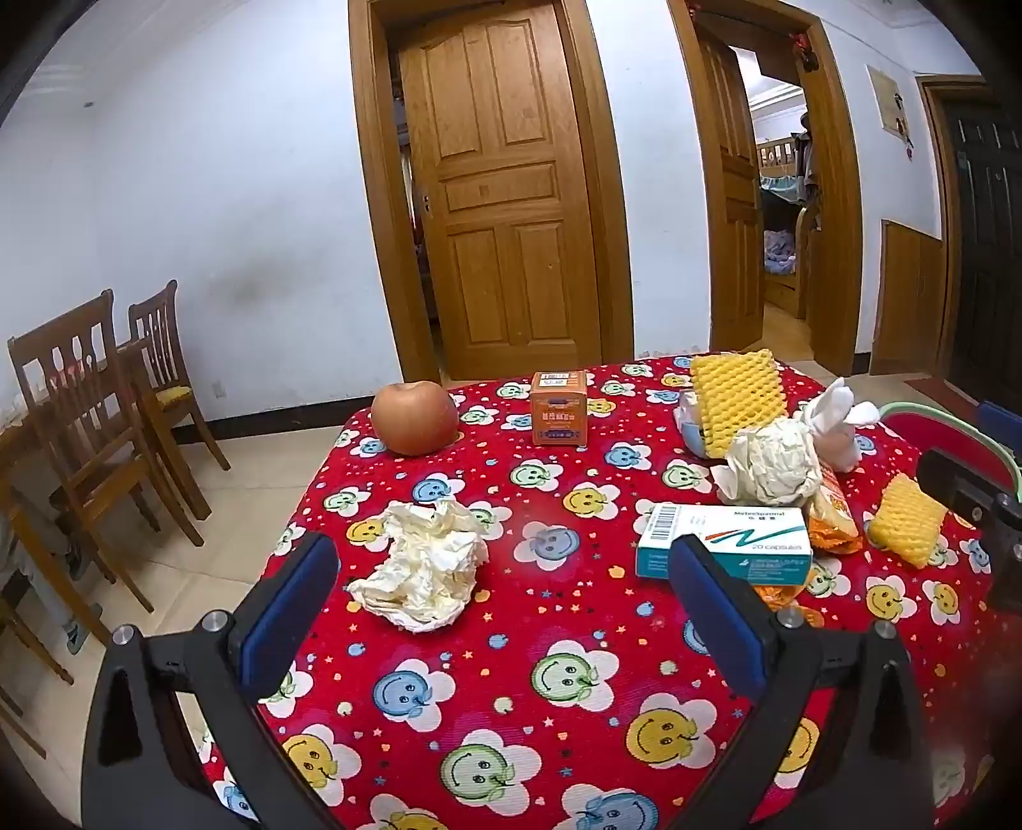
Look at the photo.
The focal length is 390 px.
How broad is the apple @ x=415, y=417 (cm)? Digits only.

7.6

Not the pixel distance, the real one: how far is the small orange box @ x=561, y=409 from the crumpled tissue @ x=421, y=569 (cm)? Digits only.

17.2

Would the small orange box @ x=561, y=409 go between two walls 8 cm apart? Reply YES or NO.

YES

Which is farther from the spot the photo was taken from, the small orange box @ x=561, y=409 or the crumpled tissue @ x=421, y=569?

small orange box

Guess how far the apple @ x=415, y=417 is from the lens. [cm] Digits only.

32.1

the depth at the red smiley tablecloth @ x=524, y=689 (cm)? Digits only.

14.2

